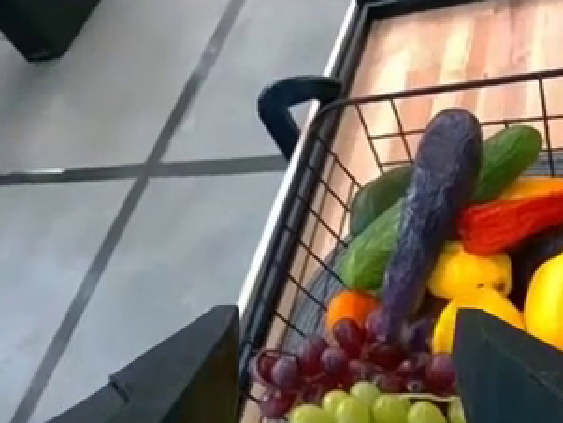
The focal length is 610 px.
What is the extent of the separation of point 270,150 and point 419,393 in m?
1.73

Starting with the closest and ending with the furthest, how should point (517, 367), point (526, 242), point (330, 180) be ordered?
1. point (517, 367)
2. point (526, 242)
3. point (330, 180)

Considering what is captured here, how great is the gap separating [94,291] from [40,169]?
2.928 ft

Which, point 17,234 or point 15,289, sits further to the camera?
point 17,234

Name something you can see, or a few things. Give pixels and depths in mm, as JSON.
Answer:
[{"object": "cucumber", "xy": [496, 169], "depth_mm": 394}, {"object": "orange-red chili", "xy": [543, 214], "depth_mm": 370}, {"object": "eggplant", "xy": [434, 208], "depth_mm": 362}]

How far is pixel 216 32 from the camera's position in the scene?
2.69 meters

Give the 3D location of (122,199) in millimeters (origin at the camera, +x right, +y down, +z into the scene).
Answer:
(-577, -43, 2232)

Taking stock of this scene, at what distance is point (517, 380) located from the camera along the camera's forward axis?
3.18 inches

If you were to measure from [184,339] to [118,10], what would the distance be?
3.52 meters

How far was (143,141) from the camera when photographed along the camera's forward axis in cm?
240.4

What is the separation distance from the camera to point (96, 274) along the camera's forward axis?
203.0cm

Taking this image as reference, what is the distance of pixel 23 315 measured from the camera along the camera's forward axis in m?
2.07

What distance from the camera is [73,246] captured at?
218.3 centimetres

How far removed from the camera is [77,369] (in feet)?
5.90

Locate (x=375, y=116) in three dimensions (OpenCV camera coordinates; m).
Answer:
(0.095, -0.095, 0.611)

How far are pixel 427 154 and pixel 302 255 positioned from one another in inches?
7.85

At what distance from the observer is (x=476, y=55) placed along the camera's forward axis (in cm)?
60.1
